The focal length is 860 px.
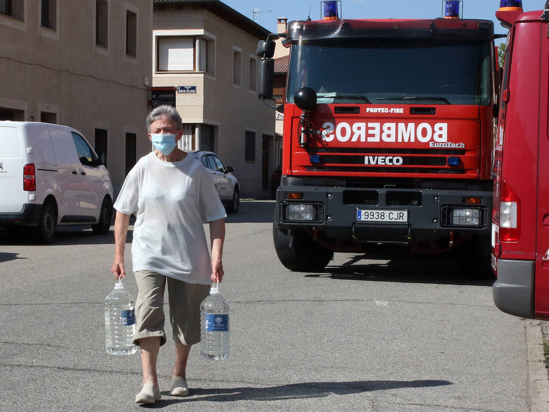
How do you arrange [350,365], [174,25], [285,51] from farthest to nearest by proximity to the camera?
[285,51] → [174,25] → [350,365]

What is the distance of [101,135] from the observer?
26130 mm

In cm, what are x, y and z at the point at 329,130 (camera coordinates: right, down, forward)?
(60, -83, 947)

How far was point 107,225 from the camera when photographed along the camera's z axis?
53.7 ft

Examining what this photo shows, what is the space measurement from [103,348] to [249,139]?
117ft

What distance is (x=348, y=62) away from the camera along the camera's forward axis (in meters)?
9.53

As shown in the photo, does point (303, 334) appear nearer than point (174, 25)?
Yes

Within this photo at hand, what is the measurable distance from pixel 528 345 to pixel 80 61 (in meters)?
20.1

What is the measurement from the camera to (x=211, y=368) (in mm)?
5606

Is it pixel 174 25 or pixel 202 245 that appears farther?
pixel 174 25

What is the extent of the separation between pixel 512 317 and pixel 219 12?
29766 millimetres

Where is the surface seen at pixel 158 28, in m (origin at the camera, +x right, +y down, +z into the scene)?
(-4.73, -7.25, 34.94)

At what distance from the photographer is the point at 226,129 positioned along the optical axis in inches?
1479

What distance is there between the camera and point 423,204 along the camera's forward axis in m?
9.21

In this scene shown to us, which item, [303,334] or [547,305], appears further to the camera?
[303,334]

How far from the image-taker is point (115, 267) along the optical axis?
4813 millimetres

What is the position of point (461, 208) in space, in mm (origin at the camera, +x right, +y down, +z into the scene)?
(1991, 30, 9107)

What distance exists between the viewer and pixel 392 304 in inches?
322

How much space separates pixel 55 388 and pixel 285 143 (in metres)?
5.11

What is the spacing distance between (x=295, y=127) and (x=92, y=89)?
16.7 m

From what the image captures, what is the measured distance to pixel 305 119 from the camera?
9429 mm

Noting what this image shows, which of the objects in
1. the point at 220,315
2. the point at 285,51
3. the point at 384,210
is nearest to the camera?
the point at 220,315

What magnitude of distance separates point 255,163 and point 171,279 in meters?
37.3
